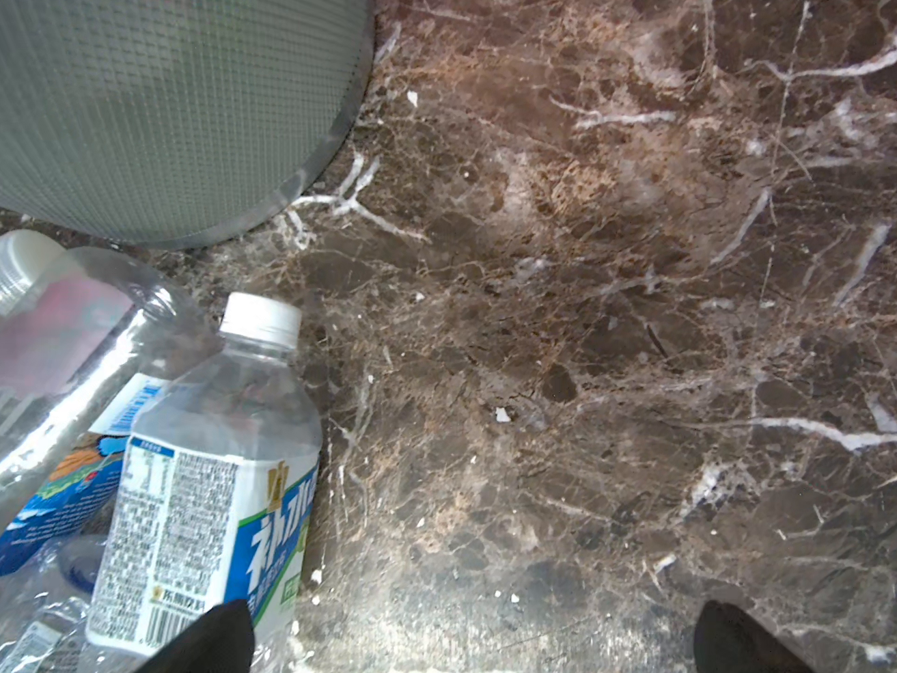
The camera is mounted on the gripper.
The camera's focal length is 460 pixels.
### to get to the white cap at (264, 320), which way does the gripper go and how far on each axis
3.2 inches left, 0.7 inches up and 4.5 inches forward in the gripper frame.

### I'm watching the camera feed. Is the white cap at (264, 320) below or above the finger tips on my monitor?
The white cap at (264, 320) appears above the finger tips in the 2D image.

